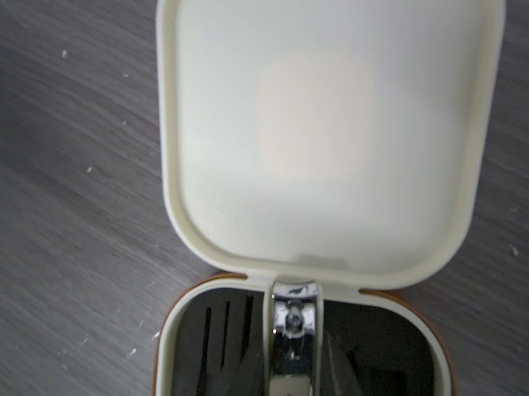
### Seen from the camera, in which direction would pushing the cream-and-chrome metal clipper at (292,327) sideways first bring it nearer to the black ribbed insert at (197,368): right or left?
Left.

### To slide the black ribbed insert at (197,368) away from the cream-and-chrome metal clipper at (292,327), which way should I push it, left or right, from the camera's view?
Left.

